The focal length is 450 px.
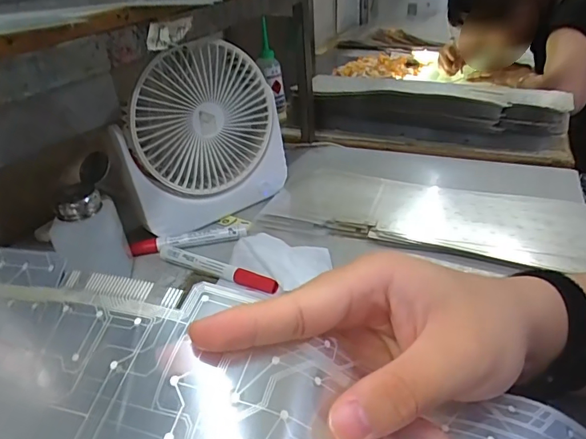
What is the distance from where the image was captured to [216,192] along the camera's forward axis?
1.740 feet

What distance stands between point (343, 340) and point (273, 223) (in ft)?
1.13

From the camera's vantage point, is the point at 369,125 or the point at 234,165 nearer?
the point at 234,165

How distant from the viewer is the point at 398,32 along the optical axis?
4.966 ft

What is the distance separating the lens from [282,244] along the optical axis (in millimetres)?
467

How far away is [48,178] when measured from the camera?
2.051 feet

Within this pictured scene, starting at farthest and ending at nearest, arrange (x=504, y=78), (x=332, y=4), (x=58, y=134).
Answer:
(x=332, y=4)
(x=504, y=78)
(x=58, y=134)

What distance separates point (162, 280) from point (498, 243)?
34.7 centimetres

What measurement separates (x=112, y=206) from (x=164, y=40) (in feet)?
0.59

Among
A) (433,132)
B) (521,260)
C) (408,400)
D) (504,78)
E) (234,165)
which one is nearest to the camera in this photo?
(408,400)

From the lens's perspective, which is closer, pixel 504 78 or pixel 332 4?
pixel 504 78

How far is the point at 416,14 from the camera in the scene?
81.96 inches

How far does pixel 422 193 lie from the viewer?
56.5cm

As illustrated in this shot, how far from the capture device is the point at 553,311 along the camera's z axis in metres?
0.21

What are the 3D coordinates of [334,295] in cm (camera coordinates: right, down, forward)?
(1.6, 3.0, 17.6)

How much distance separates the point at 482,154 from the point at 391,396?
602mm

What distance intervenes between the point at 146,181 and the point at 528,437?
0.42 meters

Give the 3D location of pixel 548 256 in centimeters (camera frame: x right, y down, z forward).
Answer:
(25.0, 3.6, 42.9)

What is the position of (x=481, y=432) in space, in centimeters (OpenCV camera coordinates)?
(7.5, 8.5, 17.6)

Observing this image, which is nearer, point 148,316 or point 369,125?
point 148,316

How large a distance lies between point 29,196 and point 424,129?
1.928 ft

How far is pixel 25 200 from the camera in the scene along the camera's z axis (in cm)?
59.3

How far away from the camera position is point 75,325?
191 mm
